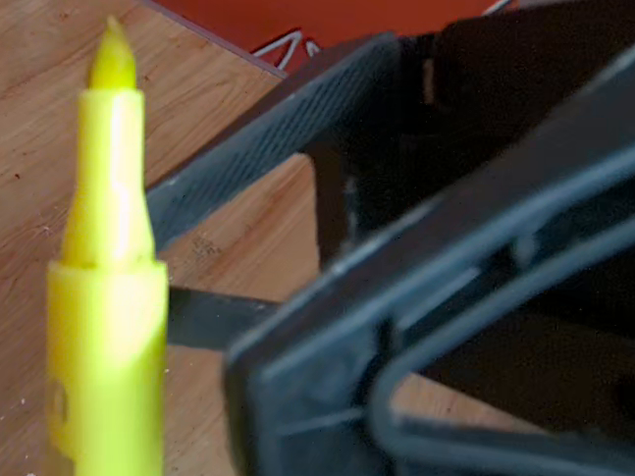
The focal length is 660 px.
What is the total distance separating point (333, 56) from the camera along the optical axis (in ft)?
0.465

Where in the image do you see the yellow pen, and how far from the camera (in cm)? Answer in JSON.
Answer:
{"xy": [104, 424], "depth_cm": 7.3}

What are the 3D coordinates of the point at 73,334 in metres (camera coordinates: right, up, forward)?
(-0.027, -0.010, 0.071)

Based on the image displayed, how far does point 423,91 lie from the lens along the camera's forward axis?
15.0cm

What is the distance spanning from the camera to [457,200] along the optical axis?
78mm

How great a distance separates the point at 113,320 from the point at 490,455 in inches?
1.62

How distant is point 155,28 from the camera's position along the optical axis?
69.2 cm

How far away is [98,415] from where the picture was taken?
7.2 cm

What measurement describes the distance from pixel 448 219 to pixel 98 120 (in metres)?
0.038

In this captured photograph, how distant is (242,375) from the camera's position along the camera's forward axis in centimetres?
6.4

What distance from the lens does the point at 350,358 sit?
0.230 ft

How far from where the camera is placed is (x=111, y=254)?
2.85 inches

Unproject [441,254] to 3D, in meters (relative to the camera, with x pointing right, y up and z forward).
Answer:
(0.011, -0.002, 0.072)
